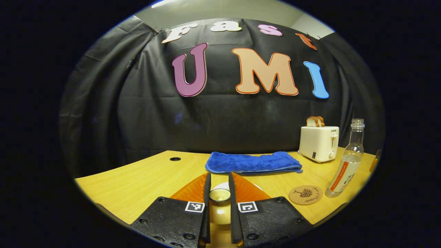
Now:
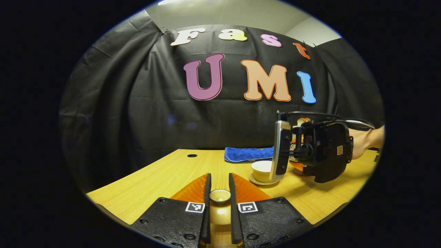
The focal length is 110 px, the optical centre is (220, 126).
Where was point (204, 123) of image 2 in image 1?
[192, 122]
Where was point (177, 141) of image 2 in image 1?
[165, 141]
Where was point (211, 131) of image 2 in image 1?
[200, 132]
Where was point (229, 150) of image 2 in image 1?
[216, 155]
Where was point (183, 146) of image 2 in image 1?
[171, 147]
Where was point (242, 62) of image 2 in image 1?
[233, 50]
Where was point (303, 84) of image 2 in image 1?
[312, 76]
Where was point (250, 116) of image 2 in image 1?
[246, 114]
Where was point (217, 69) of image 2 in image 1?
[201, 60]
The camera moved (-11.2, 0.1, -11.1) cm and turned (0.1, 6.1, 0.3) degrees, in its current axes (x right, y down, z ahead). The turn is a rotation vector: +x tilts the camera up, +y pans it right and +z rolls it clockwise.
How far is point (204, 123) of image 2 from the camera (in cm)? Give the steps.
Same point in image 1: (192, 122)
Lens distortion: small
Without the rotation = (192, 122) rotated by (-0.1, -6.1, -0.3) degrees = (179, 122)
Disparity in x = 179 - 204 = -25 px
Pixels from centre = 179 - 220 = -41 px
Depth = (focal length × move right - pixels from centre × move ahead) / disparity = (110 × (-11.2) - (-41) × (-11.1)) / (-25) = (-1232 - 455.1) / (-25) = -1687.1 / (-25) = 67.5 cm
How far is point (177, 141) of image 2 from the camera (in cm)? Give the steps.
Same point in image 1: (165, 141)
Lens distortion: too large to triangulate
Depth by eye ≈ 67.4 cm
